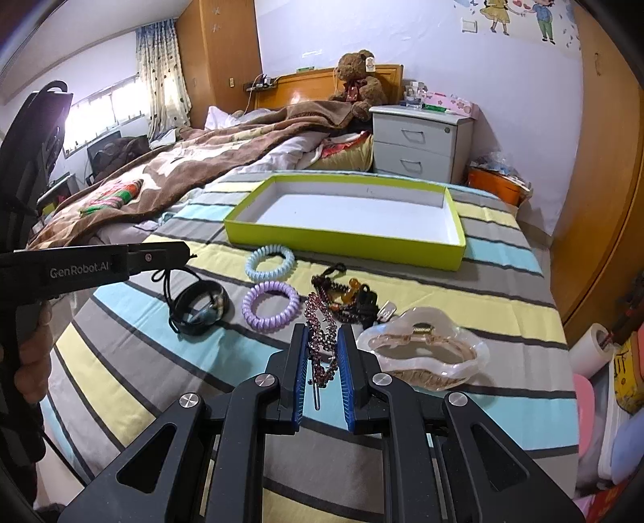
Prompt: Straight-line distance, the surface at (271, 474) to the surface at (450, 310)?
A. 51.1 centimeters B. 19.3 centimeters C. 31.4 centimeters
Response: B

Prompt: Of the surface at (529, 333) and the surface at (242, 86), which lies nearer to the camera?
A. the surface at (242, 86) B. the surface at (529, 333)
Response: B

Prompt: Compare the surface at (152, 356) with the surface at (277, 233): which one is closer to the camera?
A. the surface at (152, 356) B. the surface at (277, 233)
Response: A

Prompt: How far are the surface at (152, 356) and the surface at (484, 131) from each other?
A. 153.0 centimeters B. 35.2 centimeters C. 73.3 centimeters
Response: A

Prompt: Can you tell how far the surface at (450, 310) is from the camera?
A. 29.1 centimeters B. 19.8 centimeters
Response: B

Prompt: From where this photo was taken, how far away is the surface at (271, 474)?
A. 11.3 centimeters B. 36.7 centimeters C. 20.4 centimeters
Response: A

Prompt: i need the depth for the surface at (484, 131)
A. 178.9 centimeters B. 95.3 centimeters
Response: B

Prompt: Work out how far the surface at (529, 333) is from the surface at (242, 86).
A. 251.3 centimeters B. 119.7 centimeters C. 27.1 centimeters D. 57.0 centimeters
Response: A

